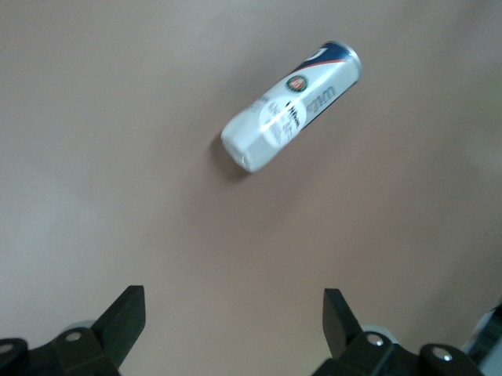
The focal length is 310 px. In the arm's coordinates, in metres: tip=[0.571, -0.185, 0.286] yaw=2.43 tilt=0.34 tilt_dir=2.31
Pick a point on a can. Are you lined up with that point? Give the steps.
Can: pixel (259, 132)
Where the gripper would land: (178, 211)
Gap right in the image ≈ 0.099 m
Gap up in the image ≈ 0.108 m
Image right, in the arm's axes = (cos(yaw), sin(yaw)) = (cos(2.43), sin(2.43)) = (-0.757, 0.653)
Image up, in the arm's axes = (-sin(yaw), cos(yaw)) = (-0.653, -0.757)
Move = gap right * image right + gap up * image up = 0.099 * (-0.757, 0.653) + 0.108 * (-0.653, -0.757) = (-0.145, -0.017) m
New position = tip + move = (0.571, -0.185) + (-0.145, -0.017) = (0.426, -0.202) m
Distance to move = sqrt((-0.145)^2 + (-0.017)^2) = 0.146 m
Lined up (within 0.02 m)? 0.146 >= 0.02, so no
